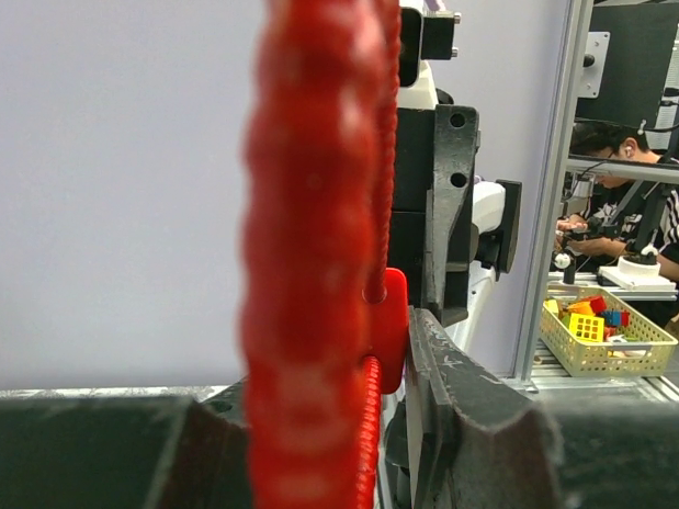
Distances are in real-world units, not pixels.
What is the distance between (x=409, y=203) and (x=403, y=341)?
0.121 metres

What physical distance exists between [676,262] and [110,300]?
1.433 meters

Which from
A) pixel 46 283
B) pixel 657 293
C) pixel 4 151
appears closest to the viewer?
pixel 4 151

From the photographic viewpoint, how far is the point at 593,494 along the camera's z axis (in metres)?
0.028

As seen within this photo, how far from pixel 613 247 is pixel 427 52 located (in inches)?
52.17

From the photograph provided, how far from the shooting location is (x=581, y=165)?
94.9cm

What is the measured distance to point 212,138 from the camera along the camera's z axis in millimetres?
758

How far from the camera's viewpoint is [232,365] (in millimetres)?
873

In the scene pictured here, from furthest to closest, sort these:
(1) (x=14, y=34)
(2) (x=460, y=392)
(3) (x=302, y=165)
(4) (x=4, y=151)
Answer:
1. (4) (x=4, y=151)
2. (1) (x=14, y=34)
3. (2) (x=460, y=392)
4. (3) (x=302, y=165)

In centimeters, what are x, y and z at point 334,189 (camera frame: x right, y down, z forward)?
(0.0, -0.7, 5.4)

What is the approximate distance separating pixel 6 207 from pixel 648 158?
148.1cm

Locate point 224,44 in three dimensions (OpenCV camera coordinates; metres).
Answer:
(-0.168, -0.310, 0.715)

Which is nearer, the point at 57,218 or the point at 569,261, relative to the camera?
the point at 57,218

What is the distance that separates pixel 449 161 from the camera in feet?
0.697

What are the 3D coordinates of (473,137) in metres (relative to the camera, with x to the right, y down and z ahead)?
(0.063, -0.055, 0.216)

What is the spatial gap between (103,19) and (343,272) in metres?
0.801

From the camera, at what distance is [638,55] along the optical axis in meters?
0.787

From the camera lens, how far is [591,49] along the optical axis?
81.5 cm

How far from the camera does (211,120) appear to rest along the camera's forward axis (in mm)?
748

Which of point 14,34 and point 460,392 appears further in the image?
point 14,34

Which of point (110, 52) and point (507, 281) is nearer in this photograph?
point (110, 52)

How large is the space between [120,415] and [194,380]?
0.905 m

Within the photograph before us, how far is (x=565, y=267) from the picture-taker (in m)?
1.255
